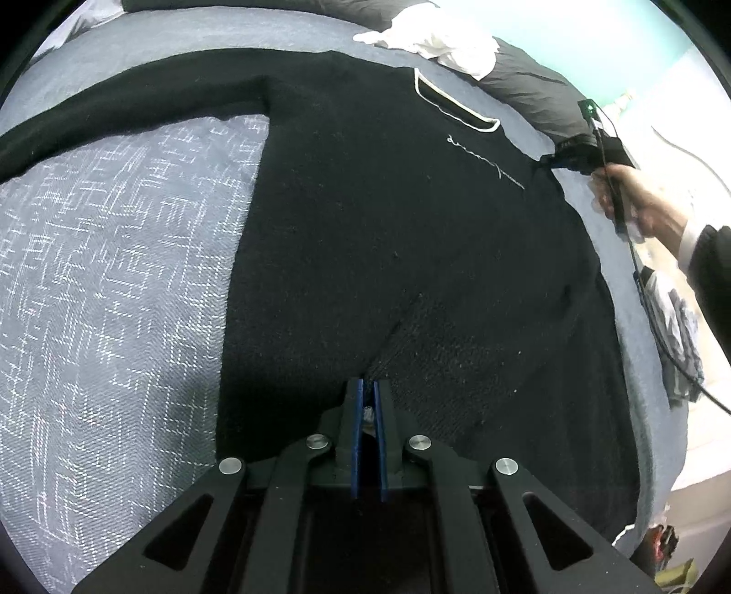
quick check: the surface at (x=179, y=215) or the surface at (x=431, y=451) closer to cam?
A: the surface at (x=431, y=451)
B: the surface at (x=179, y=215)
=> A
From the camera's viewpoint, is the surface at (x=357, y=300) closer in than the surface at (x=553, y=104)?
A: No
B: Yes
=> B
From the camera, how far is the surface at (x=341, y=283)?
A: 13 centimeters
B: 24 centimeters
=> A
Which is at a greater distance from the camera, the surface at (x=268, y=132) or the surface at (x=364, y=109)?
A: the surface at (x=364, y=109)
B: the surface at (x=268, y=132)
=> A
